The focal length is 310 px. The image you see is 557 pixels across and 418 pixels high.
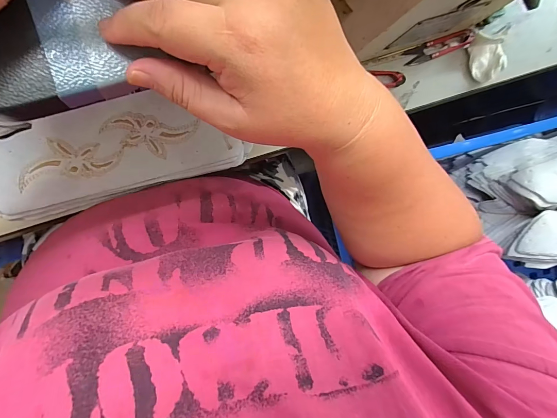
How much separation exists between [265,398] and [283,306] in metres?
0.052

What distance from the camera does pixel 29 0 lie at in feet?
0.456

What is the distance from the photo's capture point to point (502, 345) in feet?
0.651

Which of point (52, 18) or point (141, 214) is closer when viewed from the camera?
point (52, 18)

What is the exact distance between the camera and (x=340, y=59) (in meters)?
0.158

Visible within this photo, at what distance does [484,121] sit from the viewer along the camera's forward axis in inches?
31.71

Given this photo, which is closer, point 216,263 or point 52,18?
point 52,18

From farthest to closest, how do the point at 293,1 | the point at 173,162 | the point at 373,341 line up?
1. the point at 173,162
2. the point at 373,341
3. the point at 293,1

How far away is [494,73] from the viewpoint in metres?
0.420

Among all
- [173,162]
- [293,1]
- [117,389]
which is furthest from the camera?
[173,162]

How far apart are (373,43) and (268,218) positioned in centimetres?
21.4

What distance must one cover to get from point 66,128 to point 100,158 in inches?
1.68

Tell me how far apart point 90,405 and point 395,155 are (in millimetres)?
212

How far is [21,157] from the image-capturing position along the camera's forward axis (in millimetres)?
277

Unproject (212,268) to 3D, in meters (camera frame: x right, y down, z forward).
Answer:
(-0.050, 0.043, 0.227)

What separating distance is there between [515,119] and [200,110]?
825 mm

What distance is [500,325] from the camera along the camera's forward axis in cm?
20.9

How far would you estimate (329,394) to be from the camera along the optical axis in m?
0.175

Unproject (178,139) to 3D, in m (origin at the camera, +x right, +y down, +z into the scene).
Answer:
(-0.109, -0.074, 0.321)

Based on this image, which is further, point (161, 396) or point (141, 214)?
point (141, 214)

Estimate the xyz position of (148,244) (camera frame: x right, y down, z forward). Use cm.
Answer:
(-11.7, 3.1, 27.0)

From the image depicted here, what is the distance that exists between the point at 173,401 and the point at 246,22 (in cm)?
19.0

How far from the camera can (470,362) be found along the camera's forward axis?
19.5cm
